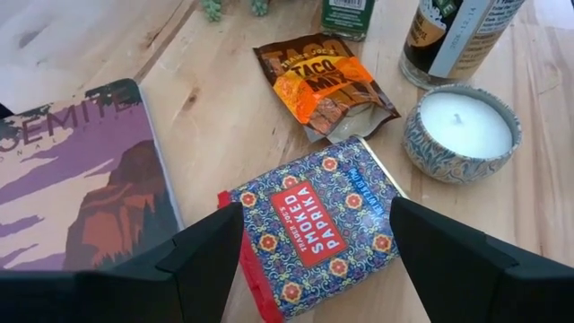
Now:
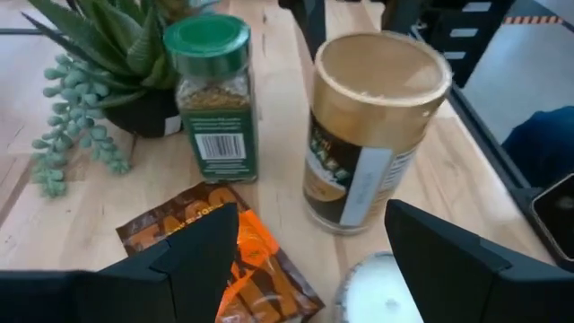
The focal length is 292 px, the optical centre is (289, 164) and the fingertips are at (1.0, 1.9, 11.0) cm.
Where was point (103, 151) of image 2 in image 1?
out of view
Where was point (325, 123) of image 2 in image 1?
out of view
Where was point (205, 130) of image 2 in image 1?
out of view
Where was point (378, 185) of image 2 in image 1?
[476, 26]
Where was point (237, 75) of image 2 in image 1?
out of view
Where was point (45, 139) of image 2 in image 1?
out of view
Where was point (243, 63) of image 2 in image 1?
out of view
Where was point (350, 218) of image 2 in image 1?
[439, 67]
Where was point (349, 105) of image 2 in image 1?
out of view
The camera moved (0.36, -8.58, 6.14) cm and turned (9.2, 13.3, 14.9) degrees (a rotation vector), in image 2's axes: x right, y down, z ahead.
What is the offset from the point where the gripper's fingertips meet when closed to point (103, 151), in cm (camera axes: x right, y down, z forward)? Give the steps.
Match in image 1: out of view, so can't triangulate
Estimated depth ≈ 20.6 cm
Right of the camera ≈ -13.3 cm
Down from the camera ≈ -0.9 cm
From the fingertips = (right, down, depth) − fingertips = (-13.3, -0.9, 20.6) − (1.0, 1.9, 11.0) = (-14.3, -2.8, 9.6) cm
Between the fingers? no
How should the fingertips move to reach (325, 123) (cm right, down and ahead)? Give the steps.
Match in image 1: out of view, so can't triangulate
Estimated depth ≈ 13.1 cm
Right of the camera = (x − centre x) × depth ÷ focal length = (325 − 289) × 13.1 ÷ 292 = 1.6 cm
Down from the camera = (y − centre y) × depth ÷ focal length = (123 − 164) × 13.1 ÷ 292 = -1.8 cm
From the fingertips = (right, down, depth) − fingertips = (1.6, -1.8, 13.1) − (1.0, 1.9, 11.0) = (0.6, -3.7, 2.1) cm
Between the fingers? no
